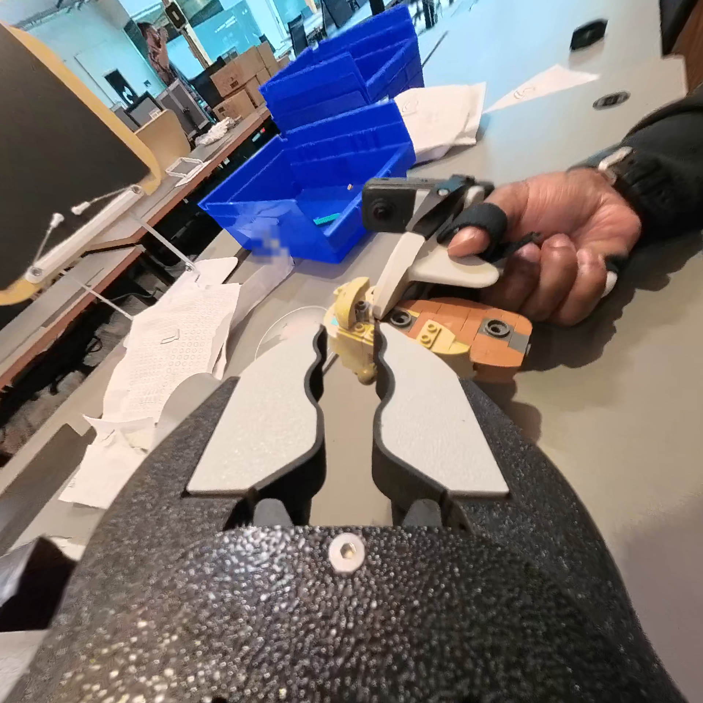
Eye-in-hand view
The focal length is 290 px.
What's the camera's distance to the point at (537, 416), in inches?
7.9

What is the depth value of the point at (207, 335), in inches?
15.2

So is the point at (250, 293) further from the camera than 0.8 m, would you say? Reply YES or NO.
NO

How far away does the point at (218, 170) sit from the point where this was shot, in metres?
1.882

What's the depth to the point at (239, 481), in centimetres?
6.4

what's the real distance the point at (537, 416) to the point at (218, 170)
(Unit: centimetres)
228.5

